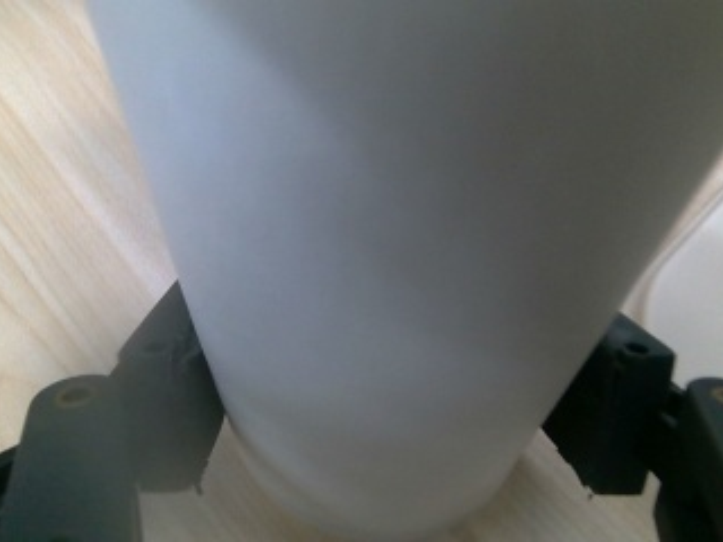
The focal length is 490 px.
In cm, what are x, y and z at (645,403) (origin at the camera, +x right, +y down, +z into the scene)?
(4.1, 1.9, 7.3)

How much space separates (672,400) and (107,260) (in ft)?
0.442

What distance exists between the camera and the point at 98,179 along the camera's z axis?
0.502 ft

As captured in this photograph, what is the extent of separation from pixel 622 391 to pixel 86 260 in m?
0.133

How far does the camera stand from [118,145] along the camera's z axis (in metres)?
0.163

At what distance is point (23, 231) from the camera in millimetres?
137

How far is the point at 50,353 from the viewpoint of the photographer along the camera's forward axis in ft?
0.389

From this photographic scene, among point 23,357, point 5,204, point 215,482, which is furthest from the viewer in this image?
point 5,204

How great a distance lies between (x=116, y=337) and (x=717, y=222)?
175 millimetres

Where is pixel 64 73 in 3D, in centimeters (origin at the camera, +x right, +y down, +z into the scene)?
(-11.5, -7.7, 18.2)

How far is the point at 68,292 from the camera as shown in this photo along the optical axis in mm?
129

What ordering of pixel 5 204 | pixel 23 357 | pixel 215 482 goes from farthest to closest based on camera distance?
1. pixel 5 204
2. pixel 23 357
3. pixel 215 482

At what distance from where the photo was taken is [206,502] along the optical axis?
92 mm

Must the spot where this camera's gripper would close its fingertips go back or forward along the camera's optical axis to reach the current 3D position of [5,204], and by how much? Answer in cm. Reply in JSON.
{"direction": "forward", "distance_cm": 2.9}

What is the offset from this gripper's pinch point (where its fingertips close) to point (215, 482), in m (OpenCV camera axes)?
(-0.029, 0.034, -0.021)

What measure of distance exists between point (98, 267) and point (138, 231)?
1.6 cm

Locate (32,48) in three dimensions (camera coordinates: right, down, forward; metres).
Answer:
(-0.133, -0.090, 0.189)

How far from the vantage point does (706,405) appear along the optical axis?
0.064 m

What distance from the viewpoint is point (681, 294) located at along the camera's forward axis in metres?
0.137

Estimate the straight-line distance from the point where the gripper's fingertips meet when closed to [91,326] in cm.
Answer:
7.3

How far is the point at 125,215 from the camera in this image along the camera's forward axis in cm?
14.6

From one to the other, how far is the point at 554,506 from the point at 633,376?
0.199 feet

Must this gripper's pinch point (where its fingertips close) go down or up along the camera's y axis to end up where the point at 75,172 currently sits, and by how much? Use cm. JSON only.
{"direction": "up", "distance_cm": 3.9}

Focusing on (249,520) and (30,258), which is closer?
(249,520)

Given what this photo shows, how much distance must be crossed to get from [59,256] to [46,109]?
70 mm

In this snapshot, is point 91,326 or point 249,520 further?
point 91,326
